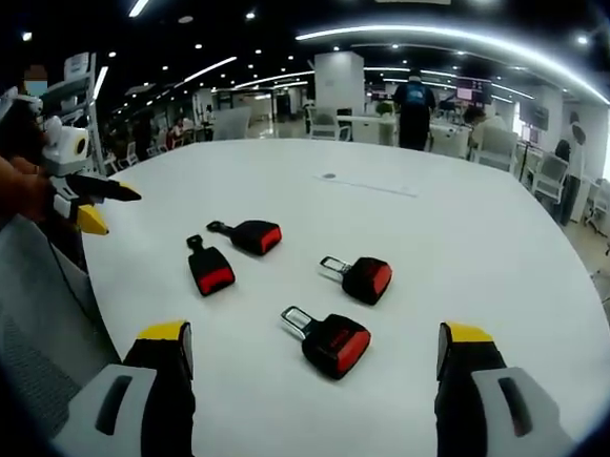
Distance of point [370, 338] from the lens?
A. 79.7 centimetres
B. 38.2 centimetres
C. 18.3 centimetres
C

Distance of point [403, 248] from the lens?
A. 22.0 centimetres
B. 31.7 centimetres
B

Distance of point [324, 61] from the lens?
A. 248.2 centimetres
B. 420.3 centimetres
B

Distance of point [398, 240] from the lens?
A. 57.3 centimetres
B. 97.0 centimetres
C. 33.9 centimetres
C

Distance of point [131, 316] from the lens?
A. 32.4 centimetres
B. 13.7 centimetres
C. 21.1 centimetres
C

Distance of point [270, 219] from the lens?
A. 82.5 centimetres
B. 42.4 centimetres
B

